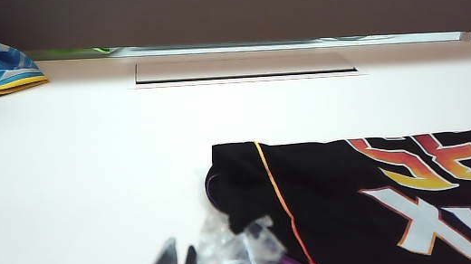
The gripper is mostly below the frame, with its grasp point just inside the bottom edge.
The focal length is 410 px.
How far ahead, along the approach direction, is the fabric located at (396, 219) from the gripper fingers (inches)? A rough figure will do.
7
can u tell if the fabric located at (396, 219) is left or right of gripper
right
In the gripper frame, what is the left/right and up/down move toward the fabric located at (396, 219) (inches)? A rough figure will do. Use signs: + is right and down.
[6, 6]
